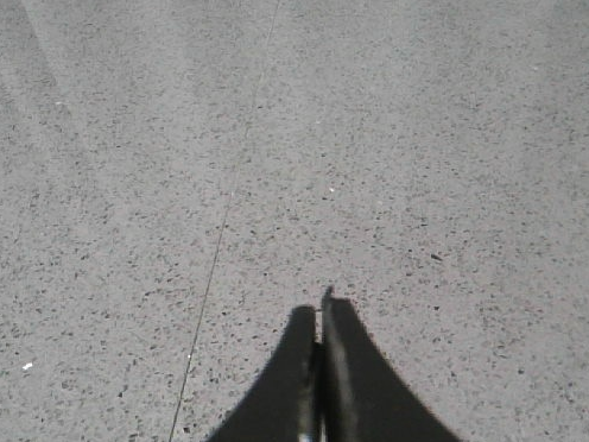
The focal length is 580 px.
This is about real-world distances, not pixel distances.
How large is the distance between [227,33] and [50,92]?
0.517ft

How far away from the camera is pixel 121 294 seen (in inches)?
12.61

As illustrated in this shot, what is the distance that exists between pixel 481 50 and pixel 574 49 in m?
0.072

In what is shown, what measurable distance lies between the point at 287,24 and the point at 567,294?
13.66 inches

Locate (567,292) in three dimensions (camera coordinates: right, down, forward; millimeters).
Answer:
(138, 36, 297)

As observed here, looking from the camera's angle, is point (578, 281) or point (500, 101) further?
point (500, 101)

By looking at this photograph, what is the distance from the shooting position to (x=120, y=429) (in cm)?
26.7

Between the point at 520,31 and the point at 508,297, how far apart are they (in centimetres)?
28.7

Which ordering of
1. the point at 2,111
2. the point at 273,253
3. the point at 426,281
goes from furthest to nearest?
the point at 2,111
the point at 273,253
the point at 426,281

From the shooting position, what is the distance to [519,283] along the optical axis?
303mm

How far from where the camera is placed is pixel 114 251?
342mm

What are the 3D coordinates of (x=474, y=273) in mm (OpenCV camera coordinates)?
(95, 28, 310)

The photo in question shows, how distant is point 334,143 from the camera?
0.398 metres

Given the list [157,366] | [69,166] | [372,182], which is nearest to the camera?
[157,366]

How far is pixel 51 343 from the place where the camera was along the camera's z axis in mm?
302

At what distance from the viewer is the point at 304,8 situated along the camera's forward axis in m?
0.547

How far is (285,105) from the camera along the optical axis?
435mm

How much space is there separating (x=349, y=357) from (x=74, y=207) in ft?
1.046

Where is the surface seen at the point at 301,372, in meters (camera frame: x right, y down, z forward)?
(0.001, 0.022, 0.087)

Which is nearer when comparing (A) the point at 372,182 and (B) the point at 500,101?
(A) the point at 372,182

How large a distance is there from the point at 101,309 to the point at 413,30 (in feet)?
1.149

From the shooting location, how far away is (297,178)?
37.5 cm

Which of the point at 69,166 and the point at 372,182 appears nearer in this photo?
the point at 372,182
